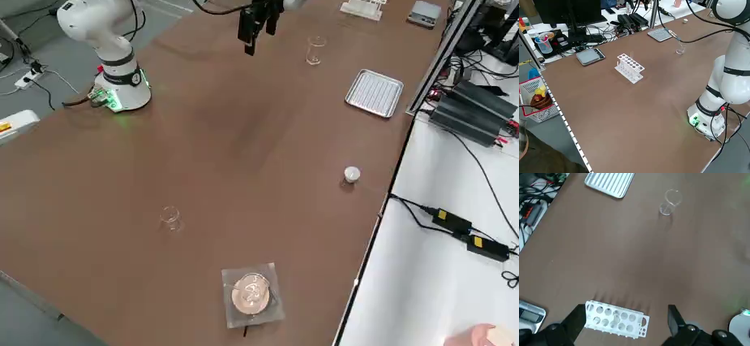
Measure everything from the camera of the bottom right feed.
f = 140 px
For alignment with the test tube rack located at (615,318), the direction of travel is left.
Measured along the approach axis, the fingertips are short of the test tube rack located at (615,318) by 29.3 cm.
